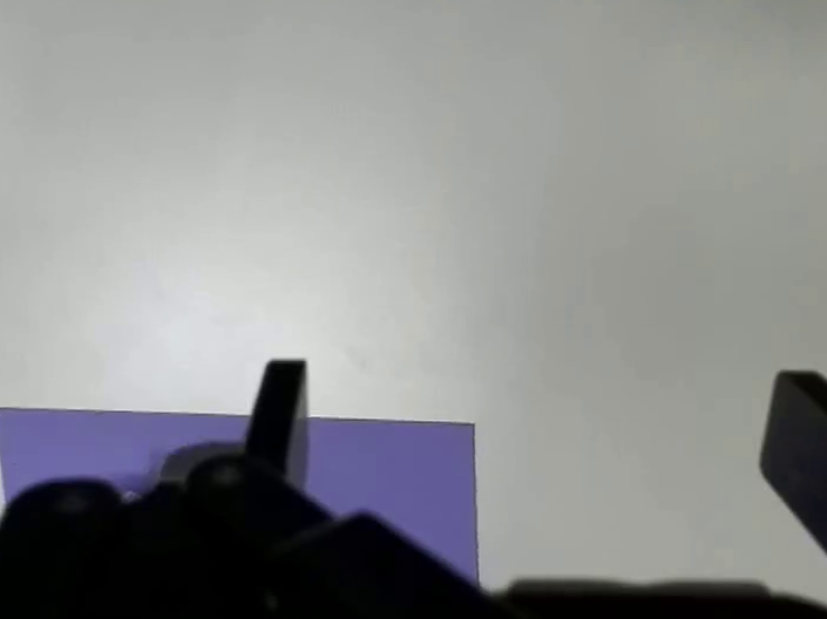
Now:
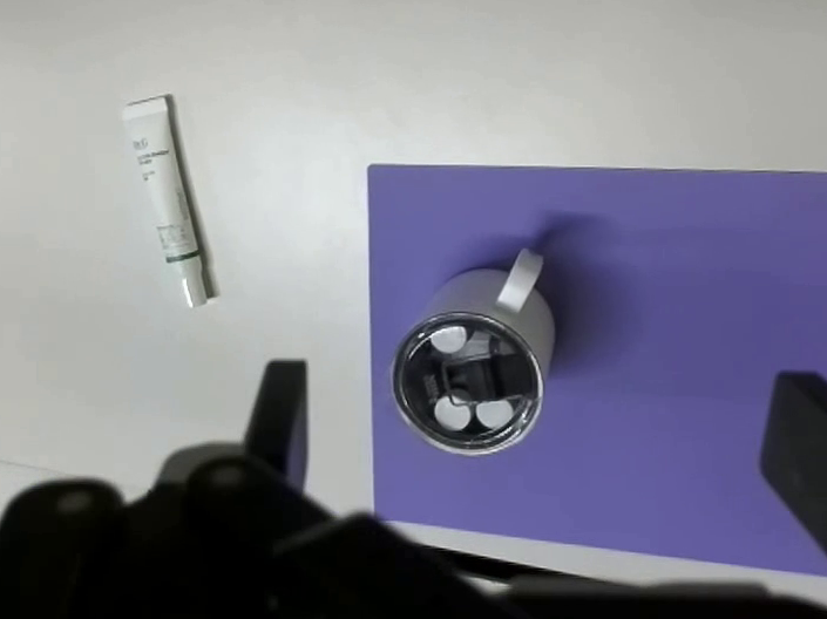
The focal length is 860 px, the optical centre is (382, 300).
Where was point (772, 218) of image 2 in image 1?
[350, 458]
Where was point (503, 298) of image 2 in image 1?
hidden
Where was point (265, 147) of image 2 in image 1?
out of view
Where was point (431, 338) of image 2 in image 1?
hidden
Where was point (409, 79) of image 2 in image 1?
[26, 332]
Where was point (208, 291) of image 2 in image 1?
out of view
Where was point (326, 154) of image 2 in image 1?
out of view
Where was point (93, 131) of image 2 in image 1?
out of view
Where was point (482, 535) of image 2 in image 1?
out of view
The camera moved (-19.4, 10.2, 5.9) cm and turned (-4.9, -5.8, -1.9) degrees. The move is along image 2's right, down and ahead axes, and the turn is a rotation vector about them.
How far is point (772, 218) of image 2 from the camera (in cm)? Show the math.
In image 1: (350, 458)
Lens distortion: small
Corrected for the turn = (350, 458) rotated by (4.9, 5.8, 1.9) degrees = (433, 383)
Disparity in x = 433 − 772 = -339 px
Pixels from centre = 433 − 382 = 51 px
Depth = (focal length × move right − pixels from centre × move ahead) ÷ disparity = (860 × (-19.4) − 51 × 5.9) ÷ (-339) = (-16684 − 300.9) ÷ (-339) = -16984.9 ÷ (-339) = 50.1 cm
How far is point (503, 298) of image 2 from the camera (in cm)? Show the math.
In image 1: hidden, so can't triangulate
Depth ≈ 47.4 cm
